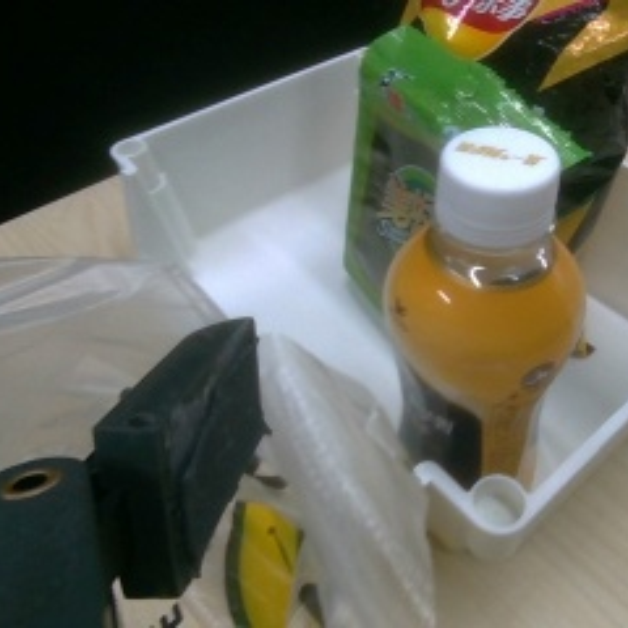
Would the horizontal pixel coordinate of the centre be smaller than that of the white cap at (498,163)? yes
Sweeping a ruler's edge top-to-bottom across the picture, which object does it meet first, the bottle at (482,296) or the white cap at (498,163)? the white cap
